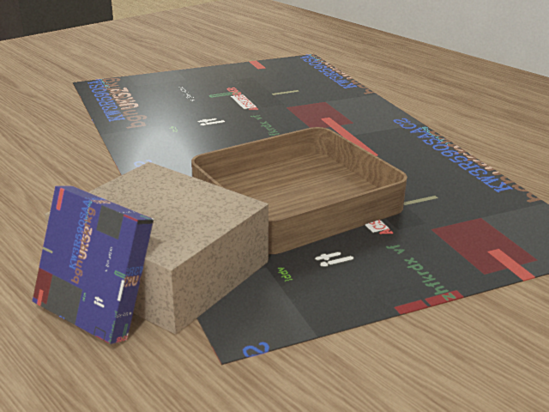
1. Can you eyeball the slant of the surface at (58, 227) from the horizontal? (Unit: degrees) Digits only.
66
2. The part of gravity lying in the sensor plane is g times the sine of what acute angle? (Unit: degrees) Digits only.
61
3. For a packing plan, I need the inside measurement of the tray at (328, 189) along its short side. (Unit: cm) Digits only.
12.9
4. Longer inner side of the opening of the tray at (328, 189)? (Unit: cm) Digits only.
14.4
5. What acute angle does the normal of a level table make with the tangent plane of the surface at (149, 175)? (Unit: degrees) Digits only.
90
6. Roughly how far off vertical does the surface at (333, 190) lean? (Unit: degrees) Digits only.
90
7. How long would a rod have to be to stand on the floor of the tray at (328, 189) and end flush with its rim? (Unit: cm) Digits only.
2.7
